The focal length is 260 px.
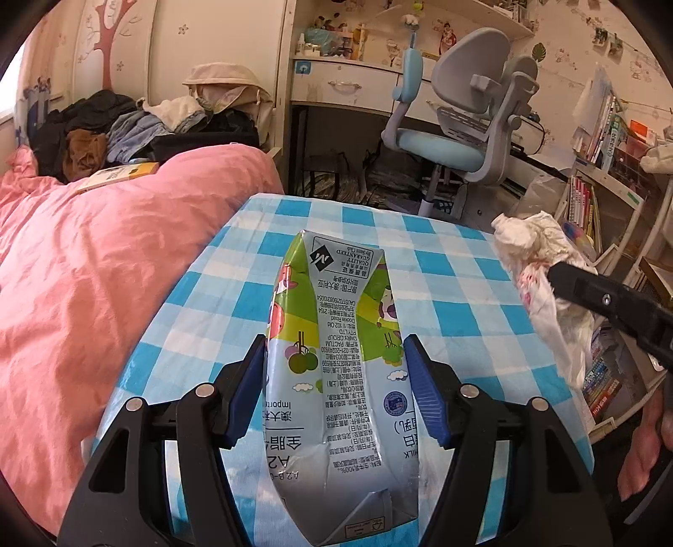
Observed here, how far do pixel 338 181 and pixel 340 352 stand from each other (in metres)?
1.296

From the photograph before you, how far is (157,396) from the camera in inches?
6.35

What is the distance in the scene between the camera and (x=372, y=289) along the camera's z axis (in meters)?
0.118

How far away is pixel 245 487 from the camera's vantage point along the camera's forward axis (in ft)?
0.410

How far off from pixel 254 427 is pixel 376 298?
0.459 feet

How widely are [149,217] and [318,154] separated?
136.6 centimetres

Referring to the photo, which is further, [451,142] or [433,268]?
[451,142]

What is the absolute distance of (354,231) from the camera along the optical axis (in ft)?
1.331

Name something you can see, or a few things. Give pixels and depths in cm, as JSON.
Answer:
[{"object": "flattened silver-and-green milk carton", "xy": [336, 358], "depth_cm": 9.6}, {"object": "blue-and-white checked plastic tablecloth", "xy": [454, 319], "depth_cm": 28.2}, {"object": "drawer", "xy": [349, 83], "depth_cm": 81.8}]

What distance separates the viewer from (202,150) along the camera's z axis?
0.533 metres

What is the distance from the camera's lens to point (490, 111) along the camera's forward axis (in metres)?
0.560

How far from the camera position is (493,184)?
0.646 meters

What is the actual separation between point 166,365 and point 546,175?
42.75 inches

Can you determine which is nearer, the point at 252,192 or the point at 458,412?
the point at 458,412

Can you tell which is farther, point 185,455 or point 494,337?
point 494,337

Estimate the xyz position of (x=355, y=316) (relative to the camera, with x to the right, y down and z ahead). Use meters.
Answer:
(0.009, 0.018, 0.109)

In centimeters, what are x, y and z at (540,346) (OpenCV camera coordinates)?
(26.8, 9.5, 25.0)

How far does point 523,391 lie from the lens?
0.663 ft
